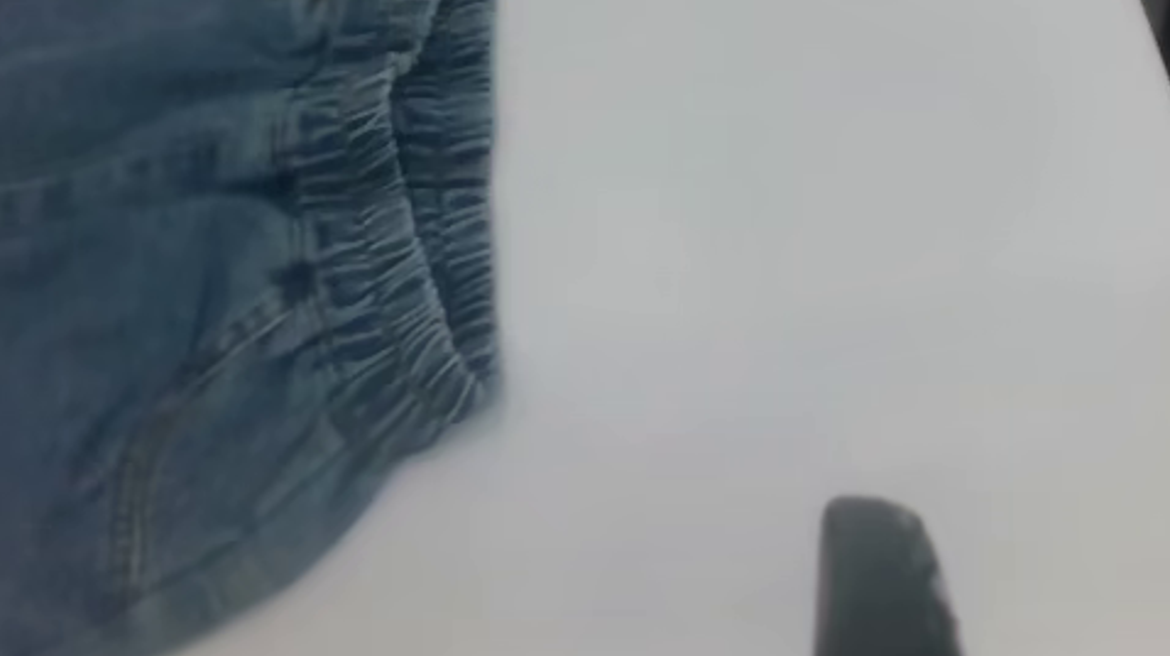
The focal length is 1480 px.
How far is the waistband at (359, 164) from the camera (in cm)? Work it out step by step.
Physical span ~ 7.2 cm
Endpoints: (287, 164), (488, 164)
Apparent span = 488 - 287 = 201 px
Depth = focal length * physical span / apparent span = 1480 * 7.2 / 201 = 53.0 cm
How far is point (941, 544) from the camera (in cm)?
43.3
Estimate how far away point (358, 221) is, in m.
0.518
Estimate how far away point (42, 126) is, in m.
0.561
